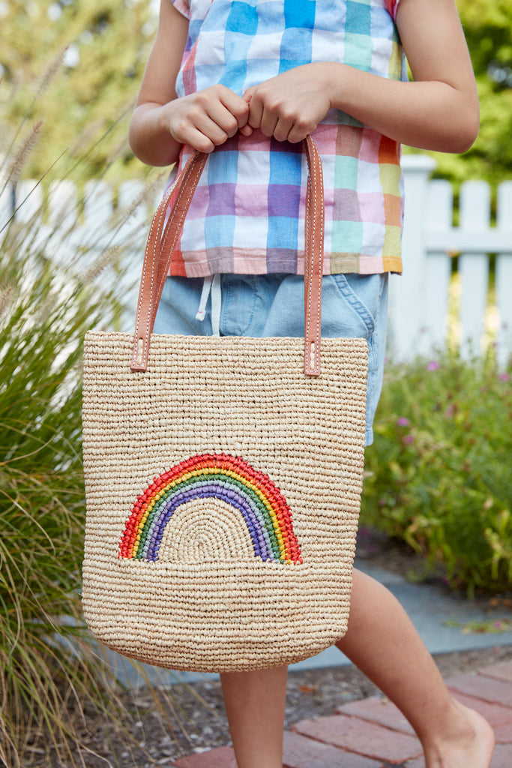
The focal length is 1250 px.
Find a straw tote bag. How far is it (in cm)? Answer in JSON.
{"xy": [221, 475], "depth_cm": 116.1}
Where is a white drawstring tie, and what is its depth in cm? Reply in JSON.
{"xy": [216, 301], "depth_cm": 126.4}
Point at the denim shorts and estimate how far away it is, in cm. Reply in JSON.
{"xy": [283, 313], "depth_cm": 123.9}
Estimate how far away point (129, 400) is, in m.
1.189
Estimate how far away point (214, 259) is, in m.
1.251
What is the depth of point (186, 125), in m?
1.223
